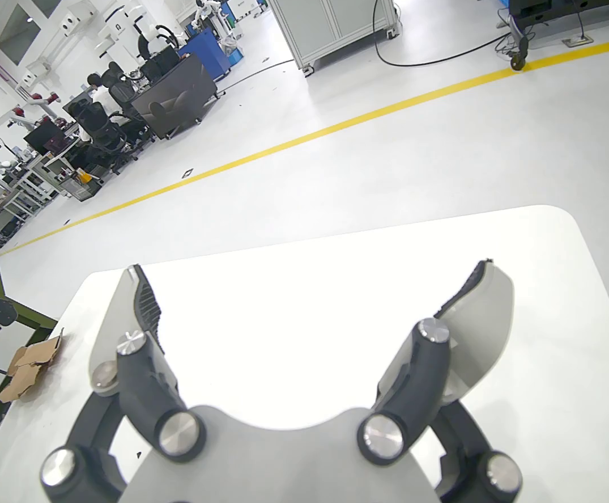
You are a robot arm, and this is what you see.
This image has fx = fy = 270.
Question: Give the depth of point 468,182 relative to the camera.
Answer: 1.08 metres

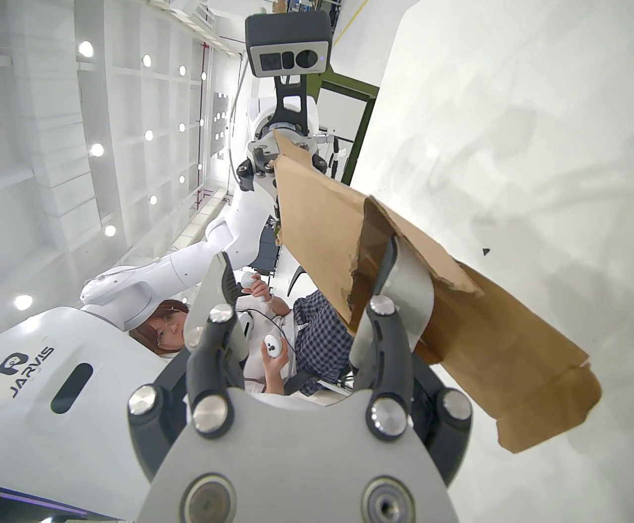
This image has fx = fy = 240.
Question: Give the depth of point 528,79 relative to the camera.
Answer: 0.20 metres

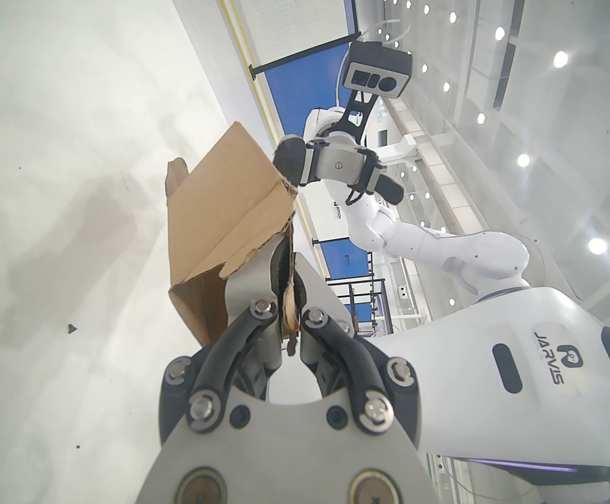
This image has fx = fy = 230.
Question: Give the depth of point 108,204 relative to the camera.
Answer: 0.23 metres

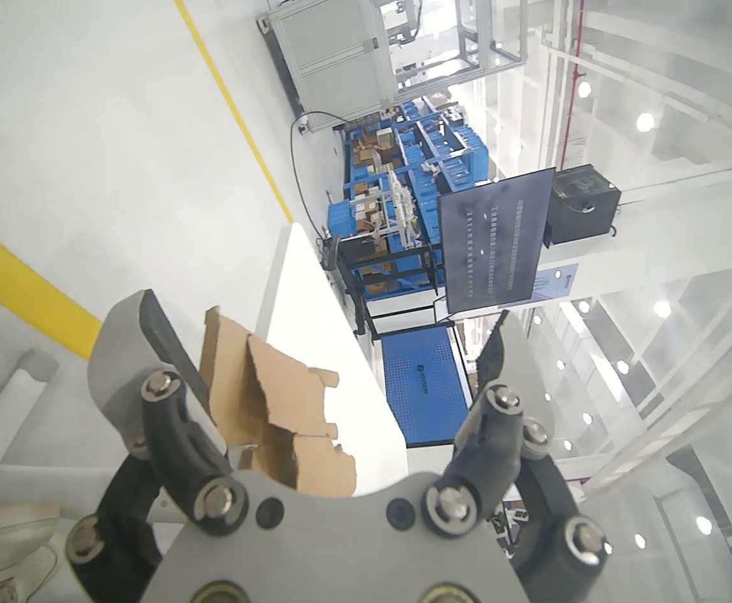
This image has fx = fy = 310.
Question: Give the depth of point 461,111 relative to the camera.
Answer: 5.24 metres

